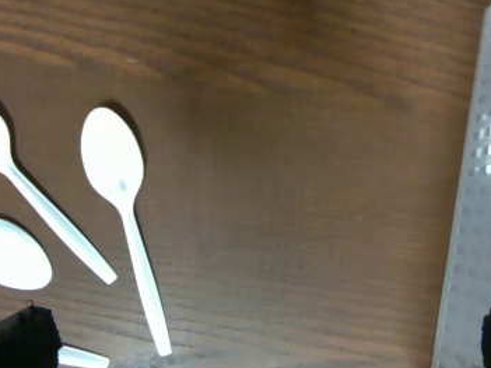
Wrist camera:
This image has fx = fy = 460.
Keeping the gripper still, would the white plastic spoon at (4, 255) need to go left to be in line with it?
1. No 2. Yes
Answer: 1
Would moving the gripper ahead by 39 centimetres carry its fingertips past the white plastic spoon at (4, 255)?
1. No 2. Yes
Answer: 2
